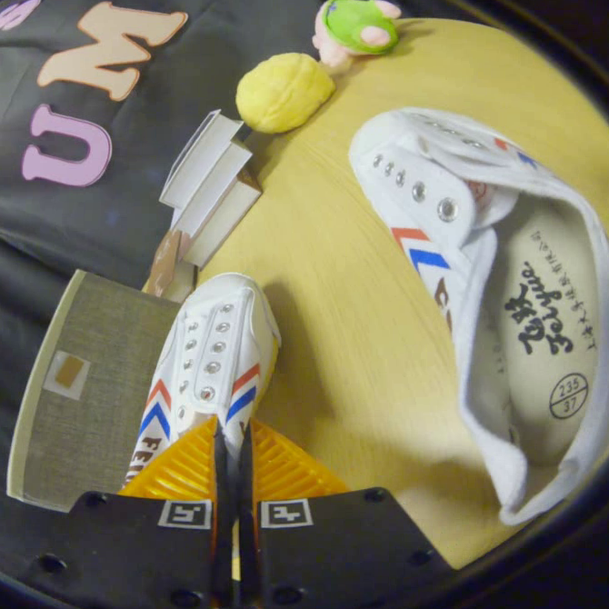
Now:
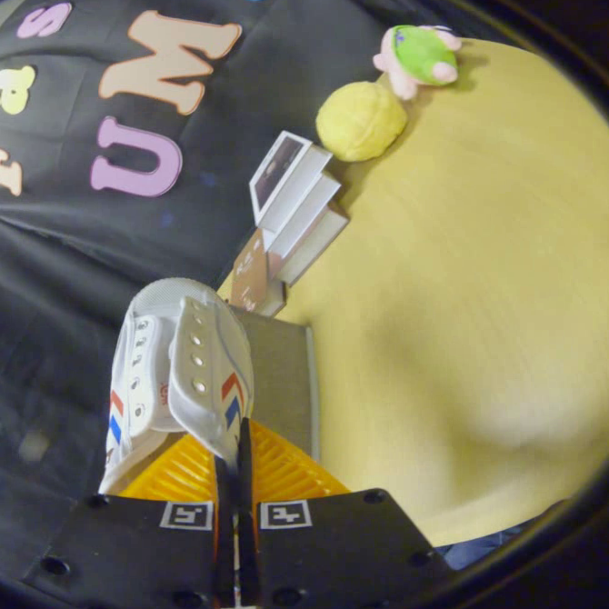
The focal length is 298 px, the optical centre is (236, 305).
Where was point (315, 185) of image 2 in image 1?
[224, 154]
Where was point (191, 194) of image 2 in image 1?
[118, 183]
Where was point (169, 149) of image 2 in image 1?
[100, 137]
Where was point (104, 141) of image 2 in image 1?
[36, 129]
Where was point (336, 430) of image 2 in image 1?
hidden
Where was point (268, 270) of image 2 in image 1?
[178, 252]
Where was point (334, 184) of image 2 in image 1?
[246, 153]
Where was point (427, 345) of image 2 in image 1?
[338, 321]
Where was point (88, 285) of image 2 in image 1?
[16, 279]
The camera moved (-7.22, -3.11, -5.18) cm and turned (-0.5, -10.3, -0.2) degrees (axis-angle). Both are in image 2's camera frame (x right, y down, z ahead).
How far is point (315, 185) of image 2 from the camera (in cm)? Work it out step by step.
In image 1: (224, 154)
Lens distortion: too large to triangulate
Depth ~ 40.8 cm
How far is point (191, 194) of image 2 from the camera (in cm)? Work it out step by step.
In image 1: (118, 183)
Lens distortion: too large to triangulate
Depth ~ 94.3 cm
